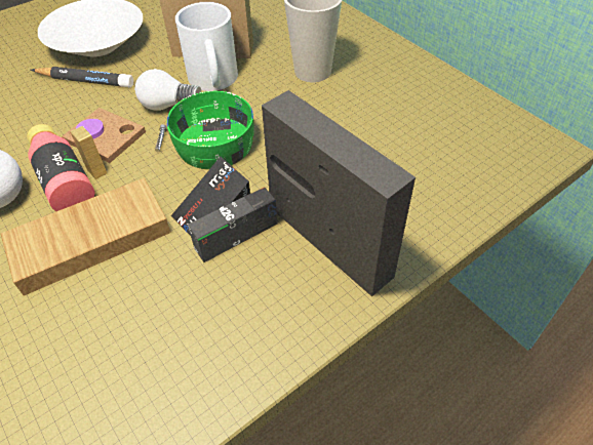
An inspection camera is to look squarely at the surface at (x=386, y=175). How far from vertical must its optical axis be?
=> 0°
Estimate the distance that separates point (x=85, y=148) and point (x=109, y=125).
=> 0.09 metres
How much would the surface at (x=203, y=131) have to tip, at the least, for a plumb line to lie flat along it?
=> 90°
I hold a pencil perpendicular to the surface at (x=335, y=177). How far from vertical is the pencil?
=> 90°
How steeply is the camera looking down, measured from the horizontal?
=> 51°
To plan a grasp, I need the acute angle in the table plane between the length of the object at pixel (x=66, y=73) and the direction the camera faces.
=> 77°
